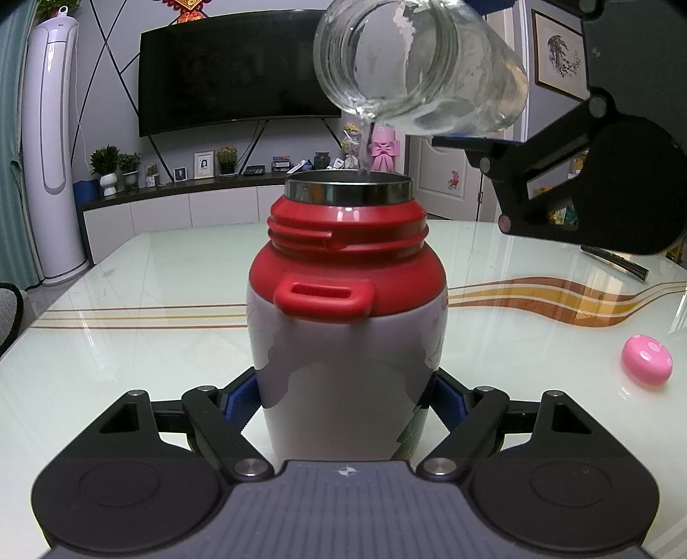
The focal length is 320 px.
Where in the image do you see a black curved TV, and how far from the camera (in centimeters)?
(241, 73), 131.6 centimeters

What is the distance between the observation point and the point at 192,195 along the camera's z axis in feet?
4.645

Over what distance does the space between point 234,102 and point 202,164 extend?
40.4cm

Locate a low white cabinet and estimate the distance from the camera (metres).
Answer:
(172, 211), 1.436 metres

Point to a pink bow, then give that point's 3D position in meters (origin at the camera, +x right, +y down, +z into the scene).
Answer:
(384, 151), at (0.204, -0.755, 1.557)

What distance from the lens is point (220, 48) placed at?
4.001 ft

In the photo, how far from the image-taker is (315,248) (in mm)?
85

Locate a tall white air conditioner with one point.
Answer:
[54, 146]

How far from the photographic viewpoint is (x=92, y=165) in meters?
1.367

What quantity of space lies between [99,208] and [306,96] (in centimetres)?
129.6

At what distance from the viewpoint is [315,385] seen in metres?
0.094

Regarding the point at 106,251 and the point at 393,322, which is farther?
the point at 106,251

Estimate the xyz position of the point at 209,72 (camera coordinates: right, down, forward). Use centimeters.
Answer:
(-72.0, -117.4, 127.9)

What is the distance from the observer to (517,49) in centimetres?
141.1

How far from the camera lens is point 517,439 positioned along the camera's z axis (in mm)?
150

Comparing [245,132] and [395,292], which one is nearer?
[395,292]

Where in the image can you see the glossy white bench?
[129,344]

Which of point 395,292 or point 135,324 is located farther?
point 135,324

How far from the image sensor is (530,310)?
29.7 cm

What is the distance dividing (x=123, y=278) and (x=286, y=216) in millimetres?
371

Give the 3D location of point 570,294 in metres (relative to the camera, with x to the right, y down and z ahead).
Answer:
(0.281, -0.001, 0.330)

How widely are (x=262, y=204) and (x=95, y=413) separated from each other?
1.455 metres

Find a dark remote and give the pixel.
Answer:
(615, 261)
